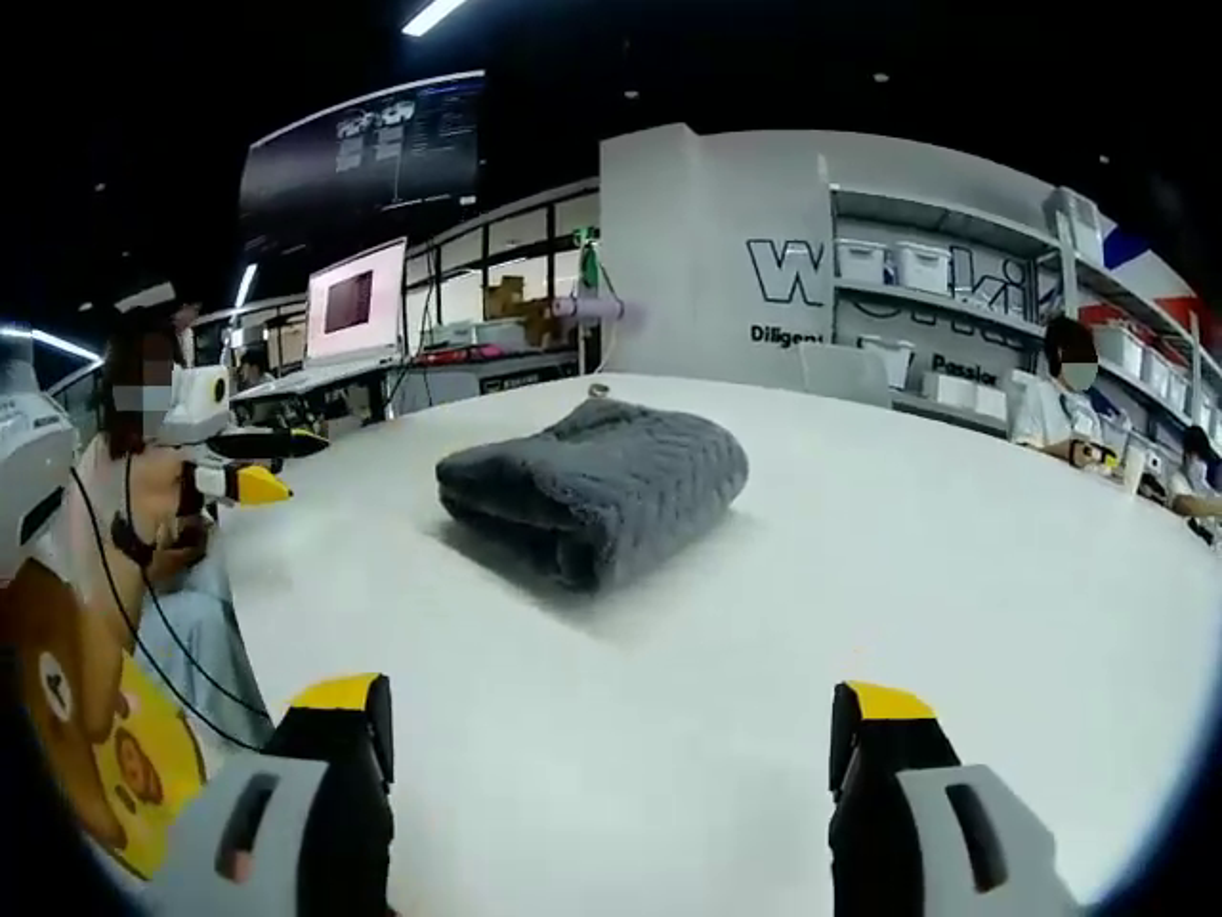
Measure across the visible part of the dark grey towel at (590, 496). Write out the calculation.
Physical size ≈ 18.7 cm
Edges: (491, 537), (733, 439)
Apparent size = √((733 - 491)² + (537 - 439)²) = 261 px
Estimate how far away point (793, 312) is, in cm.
230.6
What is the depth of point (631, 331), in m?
2.878
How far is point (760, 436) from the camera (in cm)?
56.4
